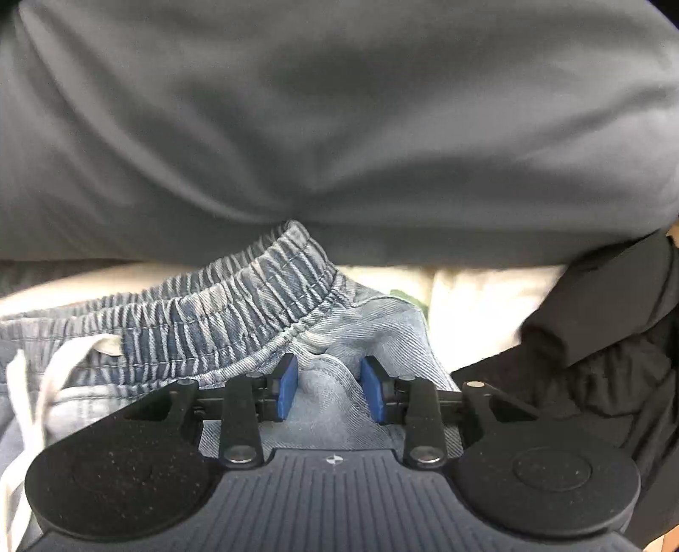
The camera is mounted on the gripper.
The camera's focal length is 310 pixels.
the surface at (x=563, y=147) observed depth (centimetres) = 12
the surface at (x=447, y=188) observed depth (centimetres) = 17
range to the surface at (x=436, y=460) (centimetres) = 5
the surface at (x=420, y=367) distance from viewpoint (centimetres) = 13
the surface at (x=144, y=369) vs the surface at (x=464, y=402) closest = surface at (x=464, y=402)
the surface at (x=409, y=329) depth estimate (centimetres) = 14
